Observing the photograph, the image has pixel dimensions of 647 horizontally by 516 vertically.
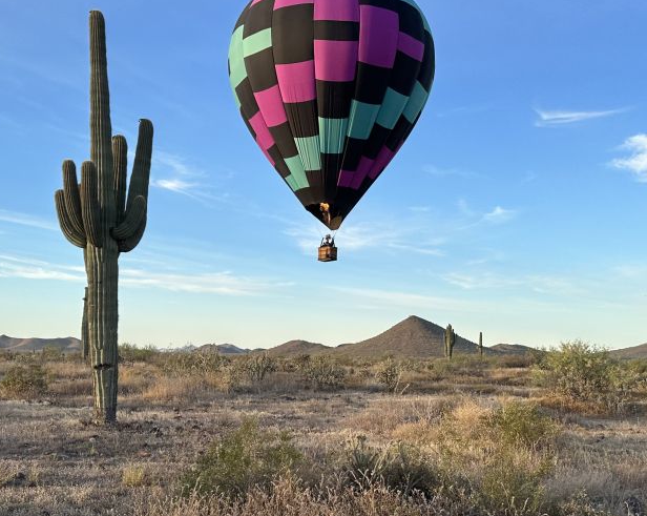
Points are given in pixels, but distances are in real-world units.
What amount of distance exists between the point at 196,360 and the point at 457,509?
21796mm

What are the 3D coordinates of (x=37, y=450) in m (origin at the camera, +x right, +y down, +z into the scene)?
(-4.81, 3.22, 11.04)

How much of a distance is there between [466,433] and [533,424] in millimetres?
1127

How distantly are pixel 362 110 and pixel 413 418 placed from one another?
22.4 ft

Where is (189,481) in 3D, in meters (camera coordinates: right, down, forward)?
(-1.38, 2.29, 6.72)

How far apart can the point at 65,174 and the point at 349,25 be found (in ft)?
22.9

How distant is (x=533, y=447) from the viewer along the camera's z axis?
10.1 meters

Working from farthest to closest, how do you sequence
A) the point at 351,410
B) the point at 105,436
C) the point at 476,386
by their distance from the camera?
the point at 476,386, the point at 351,410, the point at 105,436

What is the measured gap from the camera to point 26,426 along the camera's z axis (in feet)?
43.1

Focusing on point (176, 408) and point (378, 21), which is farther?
point (176, 408)

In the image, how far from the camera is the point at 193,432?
42.1ft

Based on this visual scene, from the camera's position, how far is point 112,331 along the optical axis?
14.6 meters

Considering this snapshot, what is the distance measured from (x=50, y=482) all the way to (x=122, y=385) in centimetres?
1311

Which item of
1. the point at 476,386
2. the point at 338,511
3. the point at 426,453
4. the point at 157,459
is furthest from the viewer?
the point at 476,386

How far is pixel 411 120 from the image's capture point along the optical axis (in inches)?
559

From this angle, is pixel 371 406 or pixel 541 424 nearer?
pixel 541 424

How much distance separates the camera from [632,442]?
39.7ft

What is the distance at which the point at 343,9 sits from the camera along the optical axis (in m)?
12.8

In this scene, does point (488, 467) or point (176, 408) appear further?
point (176, 408)

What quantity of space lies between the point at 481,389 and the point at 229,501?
59.8ft

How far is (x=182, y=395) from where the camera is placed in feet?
63.2

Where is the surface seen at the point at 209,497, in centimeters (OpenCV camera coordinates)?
(-110, 232, 635)

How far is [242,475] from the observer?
664cm
